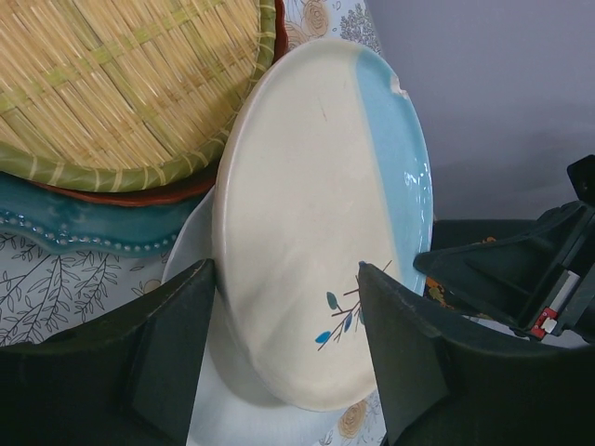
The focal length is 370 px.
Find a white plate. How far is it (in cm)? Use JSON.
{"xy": [323, 190], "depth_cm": 20.3}
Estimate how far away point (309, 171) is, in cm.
19.2
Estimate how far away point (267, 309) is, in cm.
16.5
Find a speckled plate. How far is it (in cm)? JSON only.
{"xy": [62, 223], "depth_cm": 14.6}
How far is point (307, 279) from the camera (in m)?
0.193
